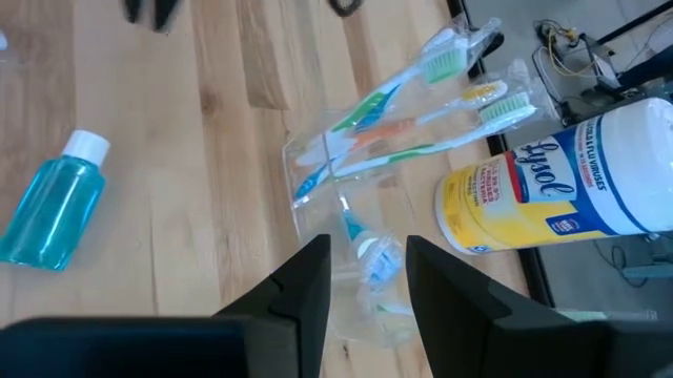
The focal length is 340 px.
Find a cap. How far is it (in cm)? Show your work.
Position in the image: (87, 146)
Opposite edges: (82, 158), (91, 132)
Apparent span = √((91 - 82)² + (158 - 132)²) = 28 px
Actual span ≈ 1.9 cm
Distance = focal length · actual span / apparent span = 340 · 1.9 / 28 = 23.1 cm
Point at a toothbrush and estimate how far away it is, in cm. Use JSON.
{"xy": [512, 109], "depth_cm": 21.1}
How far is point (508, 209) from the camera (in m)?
0.33
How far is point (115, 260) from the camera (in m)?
0.23
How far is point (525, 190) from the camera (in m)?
0.31
